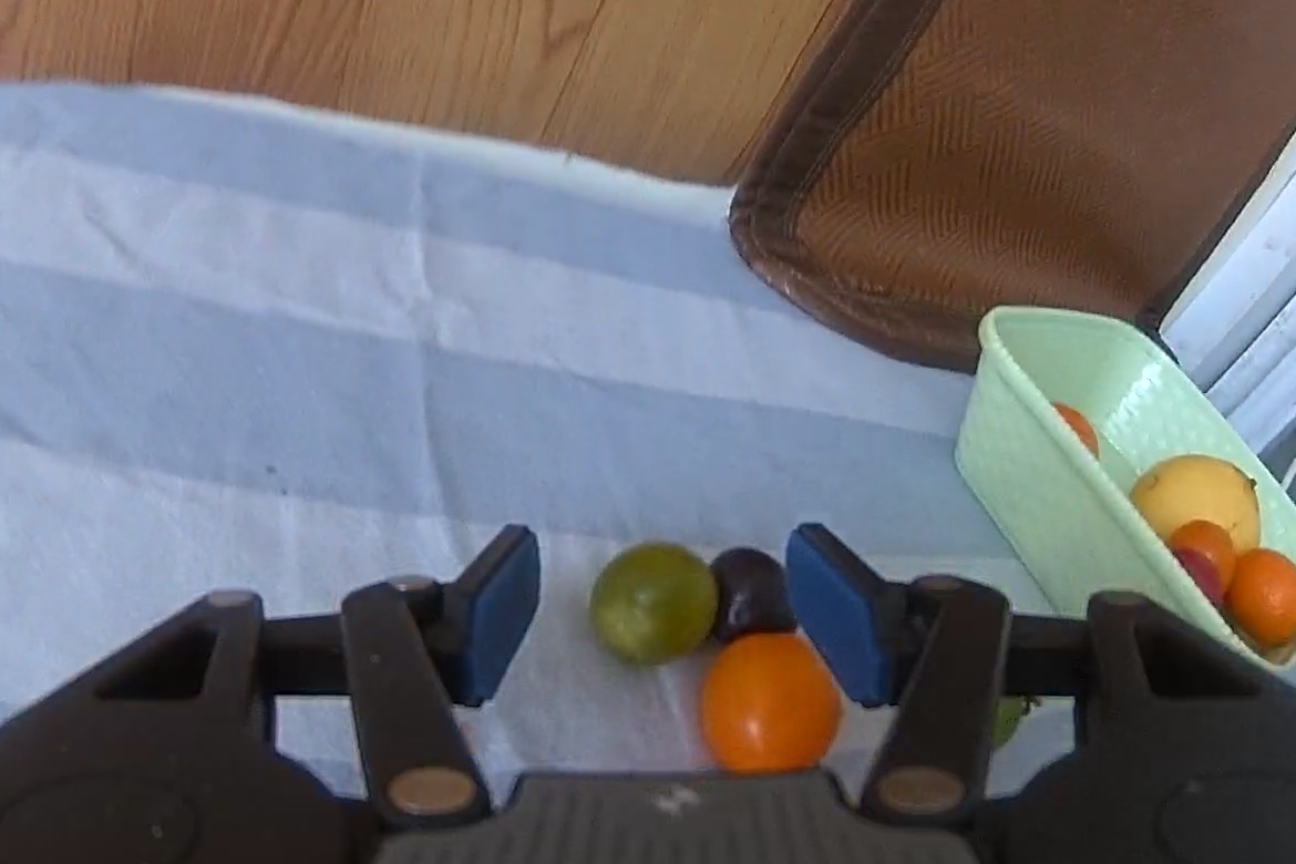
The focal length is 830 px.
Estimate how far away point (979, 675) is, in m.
0.078
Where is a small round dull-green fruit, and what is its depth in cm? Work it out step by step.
Position in the image: (651, 603)
Edges: (595, 632), (711, 574)
Apparent size = √((711 − 595)² + (632 − 574)²) = 130 px
Real size ≈ 2.8 cm
Distance from the camera = focal length × real size ÷ apparent size = 830 × 2.8 ÷ 130 = 17.9 cm
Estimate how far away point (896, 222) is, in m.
0.404
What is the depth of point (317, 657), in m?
0.087
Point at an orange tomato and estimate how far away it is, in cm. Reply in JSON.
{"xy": [1266, 597], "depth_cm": 22.9}
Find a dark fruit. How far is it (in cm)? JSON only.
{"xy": [750, 583], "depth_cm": 18.6}
